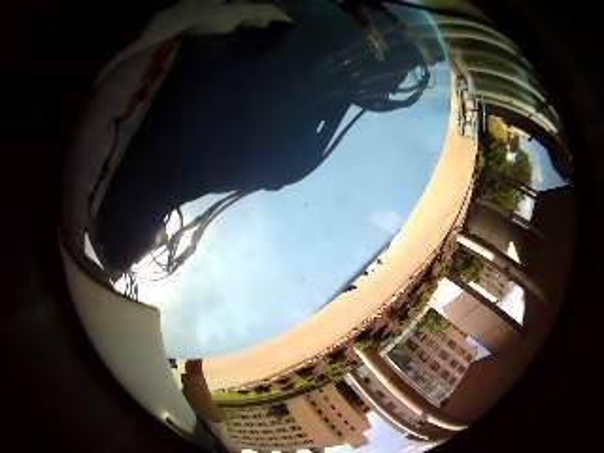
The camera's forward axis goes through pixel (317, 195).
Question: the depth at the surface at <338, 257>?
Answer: The camera is 4.3 inches from the surface at <338, 257>.

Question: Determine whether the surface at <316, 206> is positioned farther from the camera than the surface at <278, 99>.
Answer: Yep.

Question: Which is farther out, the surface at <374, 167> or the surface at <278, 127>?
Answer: The surface at <374, 167> is further.

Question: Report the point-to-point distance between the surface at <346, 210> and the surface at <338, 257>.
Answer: About 1.6 inches apart.

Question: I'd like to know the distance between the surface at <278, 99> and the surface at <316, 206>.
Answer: Around 2.3 inches.

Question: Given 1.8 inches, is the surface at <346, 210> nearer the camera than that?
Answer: Nope.

